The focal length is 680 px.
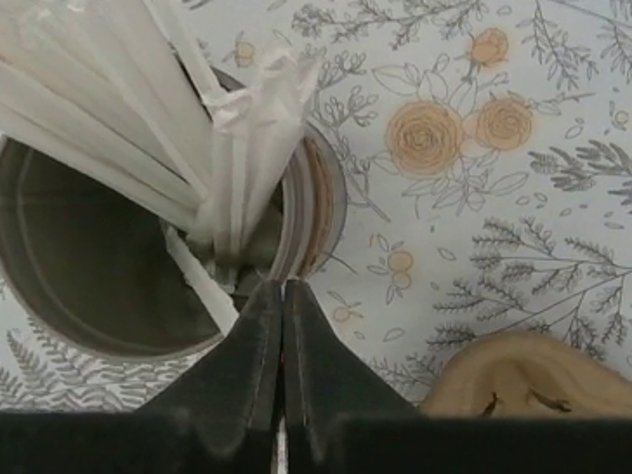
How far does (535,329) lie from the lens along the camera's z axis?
0.353m

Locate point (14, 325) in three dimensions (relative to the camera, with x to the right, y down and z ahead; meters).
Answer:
(-0.179, 0.053, 0.401)

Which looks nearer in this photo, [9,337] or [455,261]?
[455,261]

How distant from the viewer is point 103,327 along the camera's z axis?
0.786 feet

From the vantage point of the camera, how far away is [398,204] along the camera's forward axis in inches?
14.18

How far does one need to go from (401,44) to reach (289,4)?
65 millimetres

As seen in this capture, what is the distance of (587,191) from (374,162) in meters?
0.108

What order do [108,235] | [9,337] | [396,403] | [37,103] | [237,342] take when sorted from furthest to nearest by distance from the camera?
1. [9,337]
2. [108,235]
3. [37,103]
4. [237,342]
5. [396,403]

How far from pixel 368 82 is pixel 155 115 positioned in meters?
0.161

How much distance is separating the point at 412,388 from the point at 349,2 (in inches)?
8.13

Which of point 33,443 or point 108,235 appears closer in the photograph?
point 33,443

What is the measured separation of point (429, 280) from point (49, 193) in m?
0.197

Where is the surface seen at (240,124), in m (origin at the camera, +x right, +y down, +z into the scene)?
(-0.020, -0.029, 0.176)

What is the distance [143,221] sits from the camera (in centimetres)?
31.5

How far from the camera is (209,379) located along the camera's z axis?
0.091m

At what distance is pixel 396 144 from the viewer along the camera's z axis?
1.176ft

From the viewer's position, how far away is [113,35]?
0.630 ft

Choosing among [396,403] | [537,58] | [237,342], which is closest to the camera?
[396,403]

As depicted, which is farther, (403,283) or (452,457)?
(403,283)

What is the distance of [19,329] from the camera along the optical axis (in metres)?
0.401

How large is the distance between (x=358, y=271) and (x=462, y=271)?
54 mm

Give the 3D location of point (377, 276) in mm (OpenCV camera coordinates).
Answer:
(32, 21, 364)

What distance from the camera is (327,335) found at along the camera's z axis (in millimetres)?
109
